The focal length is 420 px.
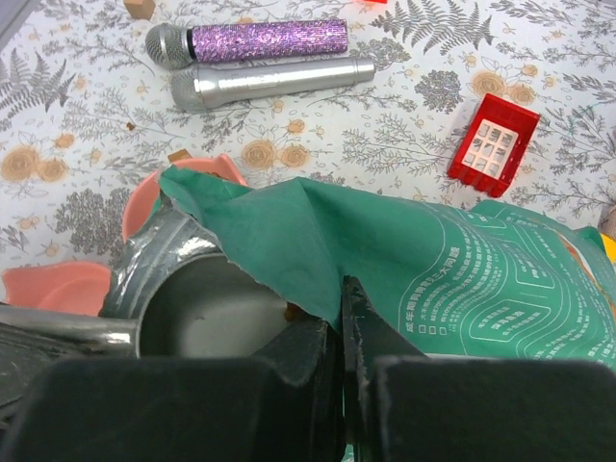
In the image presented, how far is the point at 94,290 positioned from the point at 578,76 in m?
0.60

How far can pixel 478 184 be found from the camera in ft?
1.43

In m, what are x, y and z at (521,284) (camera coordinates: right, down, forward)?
(0.085, 0.021, 0.159)

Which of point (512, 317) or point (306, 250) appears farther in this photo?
point (512, 317)

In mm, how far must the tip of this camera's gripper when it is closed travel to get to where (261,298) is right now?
75

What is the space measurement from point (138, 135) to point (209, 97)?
3.98 inches

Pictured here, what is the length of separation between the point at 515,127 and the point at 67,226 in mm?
512

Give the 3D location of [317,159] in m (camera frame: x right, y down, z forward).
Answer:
(0.011, -0.082, 0.477)

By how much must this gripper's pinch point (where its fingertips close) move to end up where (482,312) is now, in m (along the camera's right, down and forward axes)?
(0.057, 0.012, 0.010)

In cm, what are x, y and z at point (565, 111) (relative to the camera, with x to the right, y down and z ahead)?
(30.6, -14.3, 46.8)

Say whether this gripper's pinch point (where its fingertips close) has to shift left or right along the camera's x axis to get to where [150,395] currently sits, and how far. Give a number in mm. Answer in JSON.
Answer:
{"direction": "left", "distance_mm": 24}

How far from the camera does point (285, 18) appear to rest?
548mm

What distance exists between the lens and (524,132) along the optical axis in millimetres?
452

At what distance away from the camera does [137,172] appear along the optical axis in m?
0.49

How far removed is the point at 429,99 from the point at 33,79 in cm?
49.5

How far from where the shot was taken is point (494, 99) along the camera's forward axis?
0.44 m

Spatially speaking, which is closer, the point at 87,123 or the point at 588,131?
the point at 588,131

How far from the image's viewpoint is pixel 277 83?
1.594ft

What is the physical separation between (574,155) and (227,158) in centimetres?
38.2

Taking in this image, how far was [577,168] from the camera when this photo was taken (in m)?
0.44

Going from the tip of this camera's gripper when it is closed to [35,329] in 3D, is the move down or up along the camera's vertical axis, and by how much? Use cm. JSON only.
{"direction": "down", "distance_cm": 2.1}

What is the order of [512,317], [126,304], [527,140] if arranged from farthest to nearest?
[527,140] → [126,304] → [512,317]

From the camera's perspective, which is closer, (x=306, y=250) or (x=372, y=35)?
(x=306, y=250)

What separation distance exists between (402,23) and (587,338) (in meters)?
0.48

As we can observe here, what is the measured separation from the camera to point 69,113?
0.53 meters

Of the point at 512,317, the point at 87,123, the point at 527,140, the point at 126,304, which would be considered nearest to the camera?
the point at 512,317

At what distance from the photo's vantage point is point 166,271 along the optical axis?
0.20 meters
